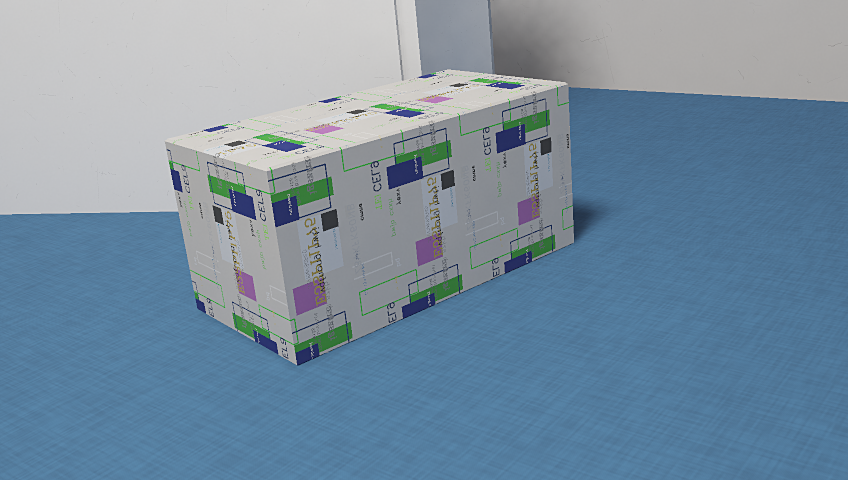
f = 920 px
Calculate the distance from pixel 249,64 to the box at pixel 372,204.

I'd say 6.3 inches.

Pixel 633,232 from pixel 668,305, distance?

Roughly 2.8 inches.

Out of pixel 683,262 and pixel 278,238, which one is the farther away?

Pixel 683,262, it's more distant.

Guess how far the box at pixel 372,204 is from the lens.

Roughly 11.8 inches.

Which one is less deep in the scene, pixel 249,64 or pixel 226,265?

That would be pixel 226,265.

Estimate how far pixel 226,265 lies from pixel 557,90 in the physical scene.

The distance is about 5.5 inches.

